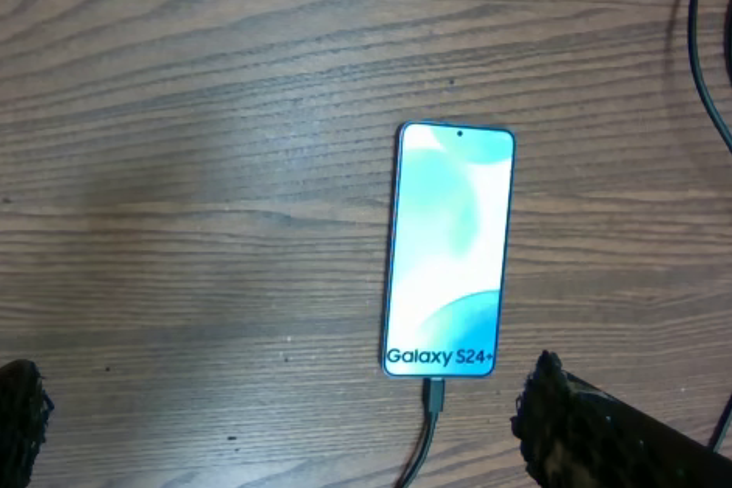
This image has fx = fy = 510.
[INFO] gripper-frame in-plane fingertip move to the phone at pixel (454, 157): right 99 mm, down 33 mm
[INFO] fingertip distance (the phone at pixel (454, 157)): 244 mm
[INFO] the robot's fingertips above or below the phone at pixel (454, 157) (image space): below
